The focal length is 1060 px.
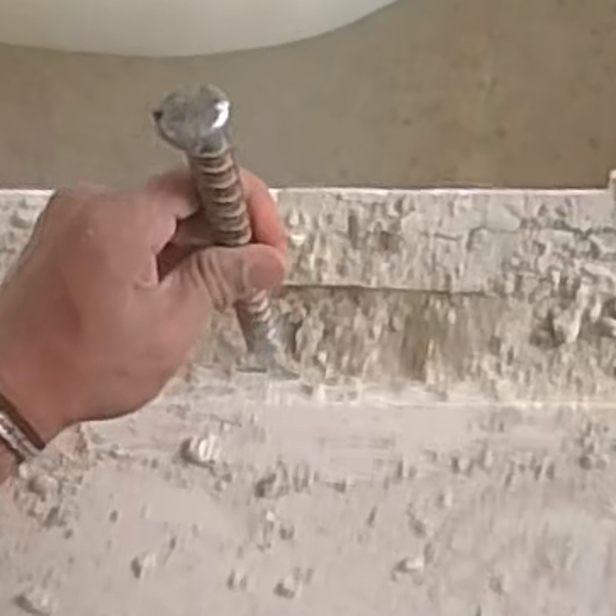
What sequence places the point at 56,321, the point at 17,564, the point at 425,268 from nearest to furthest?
the point at 56,321 → the point at 17,564 → the point at 425,268

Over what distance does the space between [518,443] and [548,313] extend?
0.243ft

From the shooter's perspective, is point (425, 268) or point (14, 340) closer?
point (14, 340)

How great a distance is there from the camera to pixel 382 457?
50.1 cm

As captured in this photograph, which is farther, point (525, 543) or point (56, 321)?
point (525, 543)

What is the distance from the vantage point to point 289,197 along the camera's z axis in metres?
0.533

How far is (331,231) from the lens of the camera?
0.533 meters

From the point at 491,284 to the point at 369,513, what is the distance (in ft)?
0.433

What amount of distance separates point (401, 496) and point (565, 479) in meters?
0.077

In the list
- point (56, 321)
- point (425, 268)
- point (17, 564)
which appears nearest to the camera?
point (56, 321)

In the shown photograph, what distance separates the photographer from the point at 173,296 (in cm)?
40.8

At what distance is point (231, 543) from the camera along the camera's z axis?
1.631 feet

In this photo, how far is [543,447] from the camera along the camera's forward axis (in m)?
0.506

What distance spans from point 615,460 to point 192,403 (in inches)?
7.78

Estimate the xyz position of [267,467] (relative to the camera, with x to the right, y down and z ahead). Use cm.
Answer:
(-1.9, 7.3, 49.7)

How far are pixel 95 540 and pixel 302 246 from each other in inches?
6.77

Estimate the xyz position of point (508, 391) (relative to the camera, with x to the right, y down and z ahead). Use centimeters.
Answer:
(9.7, 4.0, 53.0)

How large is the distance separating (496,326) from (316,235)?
102 mm

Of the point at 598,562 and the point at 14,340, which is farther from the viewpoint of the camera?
the point at 598,562

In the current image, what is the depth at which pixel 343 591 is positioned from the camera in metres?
0.503

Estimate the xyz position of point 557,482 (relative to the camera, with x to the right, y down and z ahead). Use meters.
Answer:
(0.114, 0.080, 0.508)

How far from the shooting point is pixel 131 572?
19.48 inches

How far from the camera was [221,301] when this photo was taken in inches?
16.61
